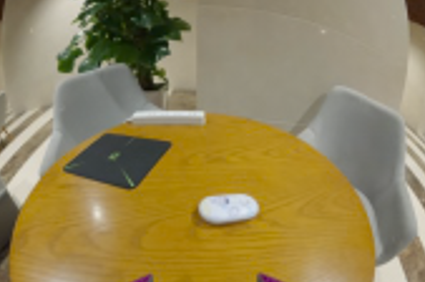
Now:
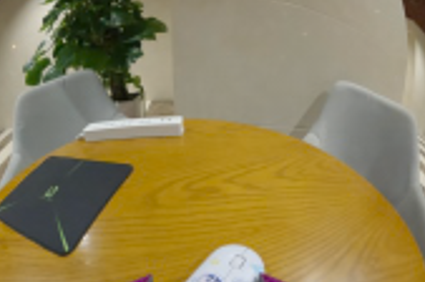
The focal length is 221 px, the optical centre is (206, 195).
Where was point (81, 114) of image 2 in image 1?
[117, 102]
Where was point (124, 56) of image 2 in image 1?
[153, 53]
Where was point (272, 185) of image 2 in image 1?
[259, 159]
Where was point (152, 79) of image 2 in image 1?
[175, 71]
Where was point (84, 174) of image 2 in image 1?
[137, 146]
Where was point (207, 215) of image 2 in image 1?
[216, 171]
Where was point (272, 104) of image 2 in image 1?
[278, 103]
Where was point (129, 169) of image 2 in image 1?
[169, 145]
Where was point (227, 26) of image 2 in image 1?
[242, 37]
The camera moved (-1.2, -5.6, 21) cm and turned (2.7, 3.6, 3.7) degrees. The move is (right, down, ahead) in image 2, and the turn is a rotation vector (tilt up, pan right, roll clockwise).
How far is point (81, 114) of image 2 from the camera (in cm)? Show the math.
Same point in image 1: (117, 102)
Lens distortion: too large to triangulate
Estimated depth ≈ 89.4 cm
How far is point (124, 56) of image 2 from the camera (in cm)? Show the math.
Same point in image 1: (153, 53)
Lens distortion: too large to triangulate
Estimated depth ≈ 102.8 cm
